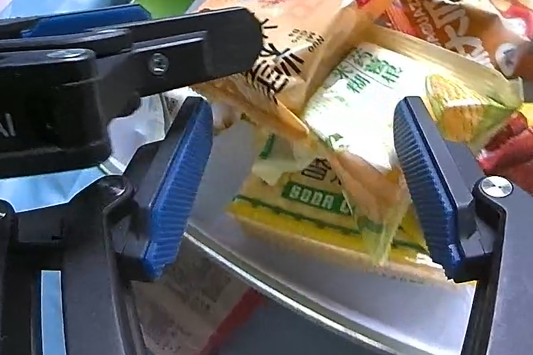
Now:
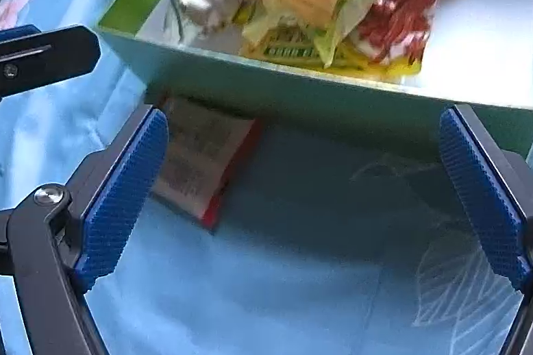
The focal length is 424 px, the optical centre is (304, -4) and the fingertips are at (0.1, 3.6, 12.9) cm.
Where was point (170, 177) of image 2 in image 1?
[145, 321]
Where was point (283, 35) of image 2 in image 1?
[313, 171]
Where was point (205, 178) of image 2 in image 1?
[189, 337]
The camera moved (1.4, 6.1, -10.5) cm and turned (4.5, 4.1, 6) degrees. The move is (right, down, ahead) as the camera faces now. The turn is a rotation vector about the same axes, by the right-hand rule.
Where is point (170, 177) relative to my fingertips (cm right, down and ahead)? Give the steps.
In image 1: (145, 321)
Lens distortion: too large to triangulate
Estimated depth: about 23.4 cm
Right of the camera: about -8.2 cm
Down from the camera: about 11.1 cm
From the fingertips = (right, down, depth) - fingertips = (-8.2, 11.1, 23.4) - (0.1, 3.6, 12.9) = (-8.3, 7.5, 10.5) cm
Is that point where the fingertips would close? no
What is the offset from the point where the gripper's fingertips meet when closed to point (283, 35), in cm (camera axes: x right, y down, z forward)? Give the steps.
In image 1: (313, 171)
Lens distortion: significant, but it mostly cancels in the depth
With the camera's turn undone = (313, 171) rotated by (-4.5, -4.1, -6) degrees = (303, 211)
Disparity in y = 211 - 35 = 176 px
Pixels from centre = 211 - (-4) = 215 px
Depth = (focal length * move down - pixels from centre * move ahead) / disparity = (424 * 6.1 - 215 * (-10.5)) / 176 = (2586.4 - (-2257.5)) / 176 = 4843.9 / 176 = 27.5 cm
Right of the camera = (x - centre x) * depth / focal length = (283 - 304) * 27.5 / 424 = -1.4 cm
Down from the camera = (y - centre y) * depth / focal length = (35 - (-4)) * 27.5 / 424 = 2.5 cm
From the fingertips = (right, down, depth) - fingertips = (-1.4, 2.5, 27.5) - (0.1, 3.6, 12.9) = (-1.5, -1.1, 14.6) cm
Is that point where the fingertips would close? no
